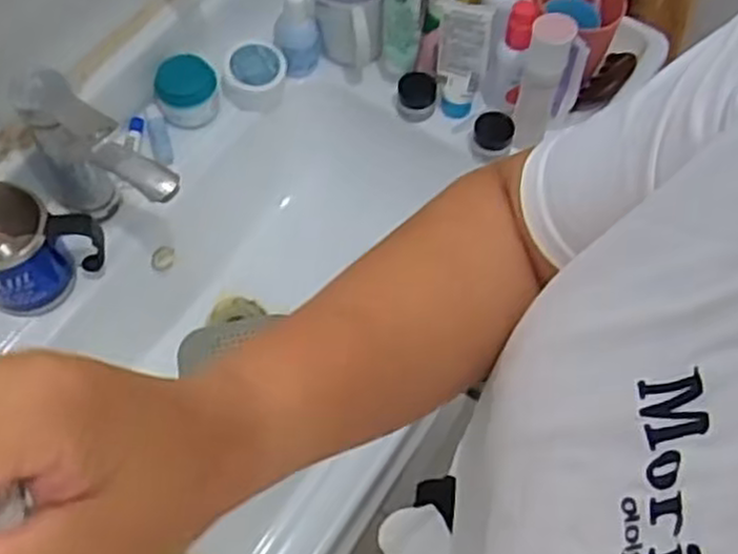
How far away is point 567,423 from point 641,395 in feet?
0.120

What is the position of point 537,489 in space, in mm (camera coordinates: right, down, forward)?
(63, 79, 300)

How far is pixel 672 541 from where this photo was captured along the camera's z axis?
0.238 metres

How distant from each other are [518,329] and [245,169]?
572mm

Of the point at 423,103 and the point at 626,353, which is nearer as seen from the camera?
the point at 626,353

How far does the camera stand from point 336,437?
31.3 centimetres

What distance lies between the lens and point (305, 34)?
2.842ft

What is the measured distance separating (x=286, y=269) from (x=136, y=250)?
0.169m

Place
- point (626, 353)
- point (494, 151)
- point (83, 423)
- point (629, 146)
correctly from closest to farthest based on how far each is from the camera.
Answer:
point (83, 423) → point (626, 353) → point (629, 146) → point (494, 151)

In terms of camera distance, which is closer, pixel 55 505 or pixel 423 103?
pixel 55 505

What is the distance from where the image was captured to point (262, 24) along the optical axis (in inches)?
35.34

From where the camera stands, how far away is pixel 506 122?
0.832 m

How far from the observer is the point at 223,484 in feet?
0.857

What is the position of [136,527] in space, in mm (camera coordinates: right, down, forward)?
(-68, 73, 236)

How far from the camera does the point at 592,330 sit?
0.301 metres

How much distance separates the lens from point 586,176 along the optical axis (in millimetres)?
349

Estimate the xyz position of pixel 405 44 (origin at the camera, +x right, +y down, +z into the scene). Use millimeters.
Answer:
(38, -242, 826)

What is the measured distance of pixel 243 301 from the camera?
3.000ft

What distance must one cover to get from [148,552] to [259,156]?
67.0cm

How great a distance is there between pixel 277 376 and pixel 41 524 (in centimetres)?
9.3

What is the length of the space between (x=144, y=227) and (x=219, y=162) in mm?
106

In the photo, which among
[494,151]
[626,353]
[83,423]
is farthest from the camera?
[494,151]
